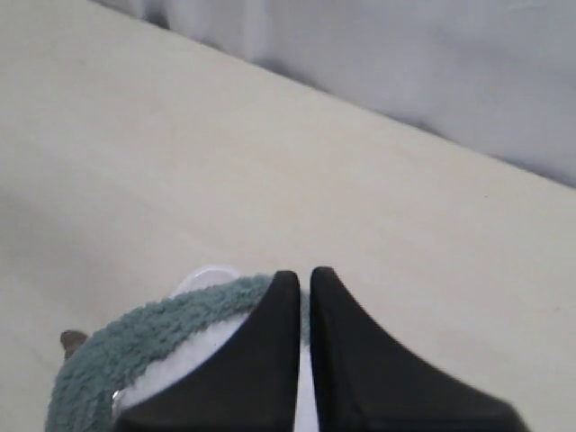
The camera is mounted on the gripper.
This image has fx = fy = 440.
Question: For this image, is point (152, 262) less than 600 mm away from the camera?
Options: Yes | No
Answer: Yes

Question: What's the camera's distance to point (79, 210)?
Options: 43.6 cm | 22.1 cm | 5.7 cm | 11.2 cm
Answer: 43.6 cm

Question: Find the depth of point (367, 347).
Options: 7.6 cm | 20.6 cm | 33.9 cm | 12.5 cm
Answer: 7.6 cm

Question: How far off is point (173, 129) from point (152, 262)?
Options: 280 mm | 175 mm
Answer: 175 mm

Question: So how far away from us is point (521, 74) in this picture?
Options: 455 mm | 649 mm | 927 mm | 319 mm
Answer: 455 mm

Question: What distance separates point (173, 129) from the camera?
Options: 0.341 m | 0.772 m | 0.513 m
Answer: 0.513 m

